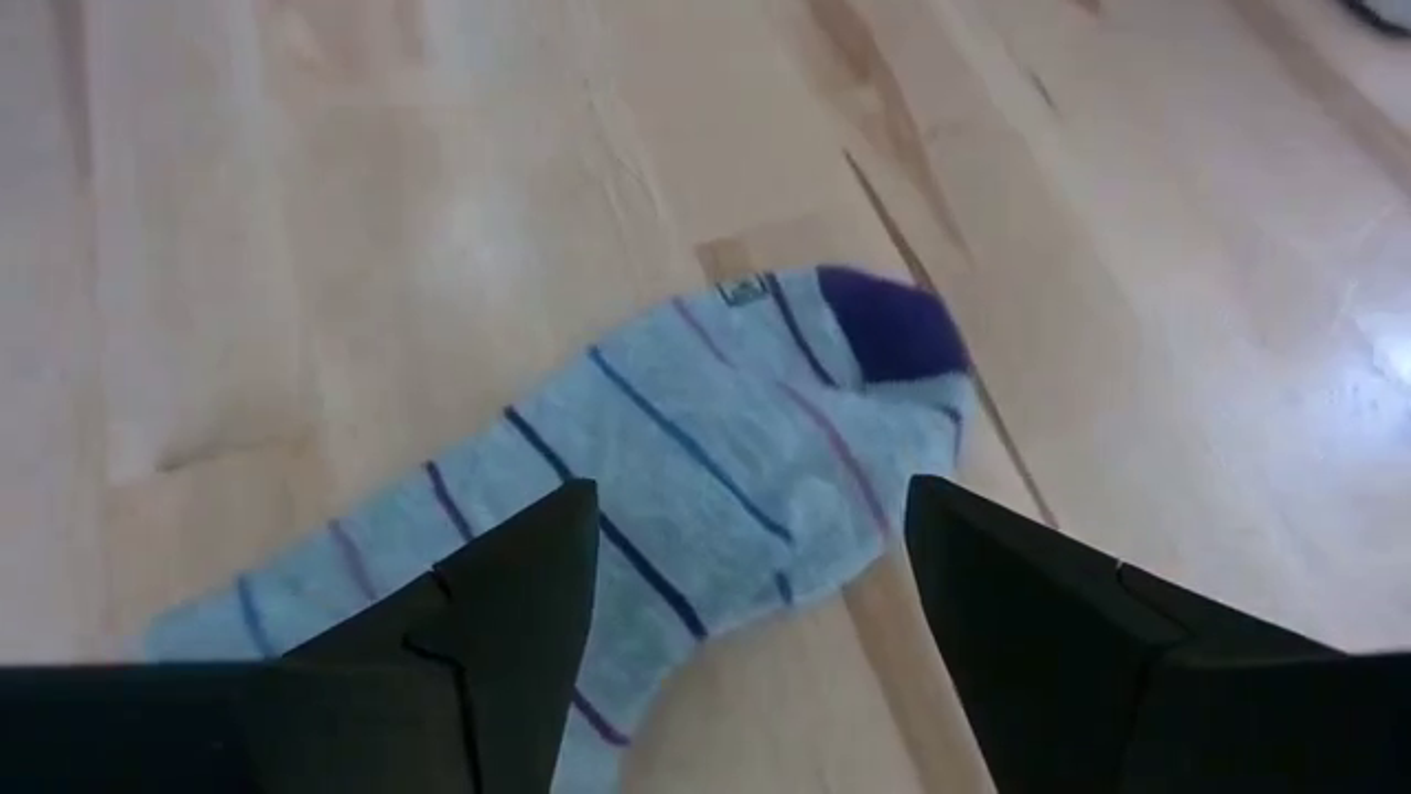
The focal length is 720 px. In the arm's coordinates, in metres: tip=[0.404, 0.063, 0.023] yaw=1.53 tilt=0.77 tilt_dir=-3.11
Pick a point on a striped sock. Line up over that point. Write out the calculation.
Striped sock: at (664, 497)
Spot straight below the gripper: (767, 554)
Offset right in the picture ≈ -0.018 m
Offset up in the picture ≈ 0.011 m
Picture right, in the arm's axes = (cos(yaw), sin(yaw)) = (cos(1.53), sin(1.53)) = (0.041, 0.999)
Picture up, in the arm's axes = (-sin(yaw), cos(yaw)) = (-0.999, 0.041)
Move = offset right * picture right + offset up * picture up = -0.018 * (0.041, 0.999) + 0.011 * (-0.999, 0.041) = (-0.012, -0.018) m
Goal = tip + move = (0.404, 0.063) + (-0.012, -0.018) = (0.392, 0.045) m
Length of the move = sqrt((-0.012)^2 + (-0.018)^2) = 0.022 m
Lined up already (within 0.02 m)? 0.022 >= 0.02, so no
